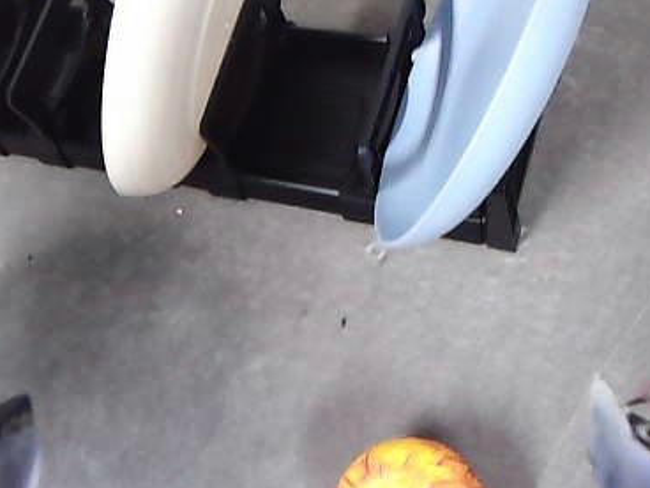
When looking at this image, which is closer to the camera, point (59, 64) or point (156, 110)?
point (156, 110)

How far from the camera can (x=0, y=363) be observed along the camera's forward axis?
485 mm

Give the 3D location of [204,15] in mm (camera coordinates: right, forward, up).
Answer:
(-53, 350, 100)

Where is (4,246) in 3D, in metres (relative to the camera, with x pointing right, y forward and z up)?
(-0.208, 0.517, -0.002)

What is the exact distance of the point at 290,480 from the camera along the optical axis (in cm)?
41.5

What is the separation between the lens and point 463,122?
32.8 cm

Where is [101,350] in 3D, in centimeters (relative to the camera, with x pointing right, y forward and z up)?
(-13.2, 47.0, -6.3)

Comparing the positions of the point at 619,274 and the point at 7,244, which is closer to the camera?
the point at 619,274

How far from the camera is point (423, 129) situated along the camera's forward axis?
0.441 metres

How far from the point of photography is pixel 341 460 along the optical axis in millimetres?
412

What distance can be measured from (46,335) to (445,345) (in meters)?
0.242

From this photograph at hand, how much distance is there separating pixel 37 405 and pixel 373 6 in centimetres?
32.0

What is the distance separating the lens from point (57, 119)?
51.0 cm

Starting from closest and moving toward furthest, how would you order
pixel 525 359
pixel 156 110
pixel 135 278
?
pixel 156 110 < pixel 525 359 < pixel 135 278

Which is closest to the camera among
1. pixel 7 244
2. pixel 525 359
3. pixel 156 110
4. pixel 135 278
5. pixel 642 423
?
pixel 642 423

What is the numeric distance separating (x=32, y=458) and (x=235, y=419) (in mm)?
335

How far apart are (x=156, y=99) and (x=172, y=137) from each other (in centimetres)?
3.6

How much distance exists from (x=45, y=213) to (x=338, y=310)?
21.2 cm

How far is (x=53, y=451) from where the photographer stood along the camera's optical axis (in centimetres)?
45.4

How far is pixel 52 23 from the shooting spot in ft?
1.607

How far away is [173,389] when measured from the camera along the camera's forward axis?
1.476ft

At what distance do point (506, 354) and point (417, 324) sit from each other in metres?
0.049

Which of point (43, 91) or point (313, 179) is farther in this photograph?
point (43, 91)
